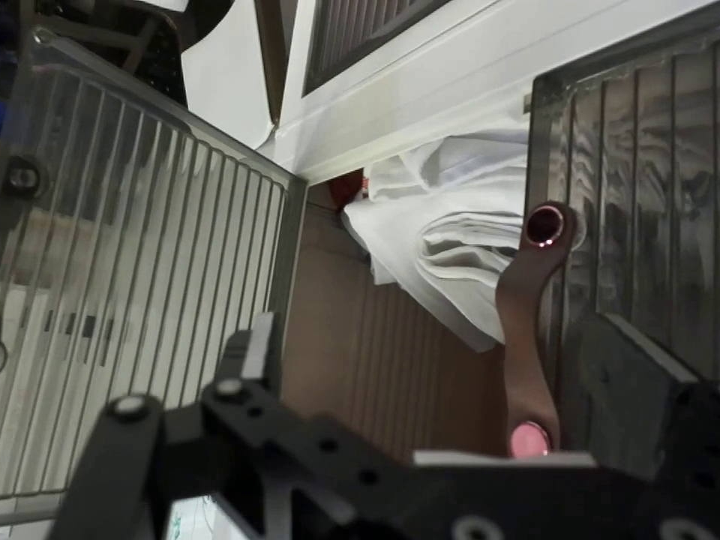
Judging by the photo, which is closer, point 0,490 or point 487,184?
point 0,490

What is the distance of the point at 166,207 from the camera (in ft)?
0.962

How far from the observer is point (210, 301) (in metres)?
0.323

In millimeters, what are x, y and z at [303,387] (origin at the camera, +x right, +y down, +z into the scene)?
(-43, 88, 410)

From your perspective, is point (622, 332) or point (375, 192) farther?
point (375, 192)

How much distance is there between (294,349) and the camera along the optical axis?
0.406 meters

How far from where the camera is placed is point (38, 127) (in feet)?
0.759

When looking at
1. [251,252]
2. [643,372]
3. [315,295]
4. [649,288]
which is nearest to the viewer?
[643,372]

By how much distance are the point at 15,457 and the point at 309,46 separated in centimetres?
30.9

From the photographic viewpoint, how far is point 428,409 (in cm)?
46.8

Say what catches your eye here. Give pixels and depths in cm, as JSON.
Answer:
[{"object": "brown handle", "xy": [524, 322], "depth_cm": 19.8}]

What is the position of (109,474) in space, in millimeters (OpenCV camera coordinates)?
(-41, 33, 87)

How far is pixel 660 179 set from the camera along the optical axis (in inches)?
7.39

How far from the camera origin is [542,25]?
21.8 cm

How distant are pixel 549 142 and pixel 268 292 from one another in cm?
21.5

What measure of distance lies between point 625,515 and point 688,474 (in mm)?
12

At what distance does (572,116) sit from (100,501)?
7.81 inches

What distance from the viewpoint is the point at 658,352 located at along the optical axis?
139mm
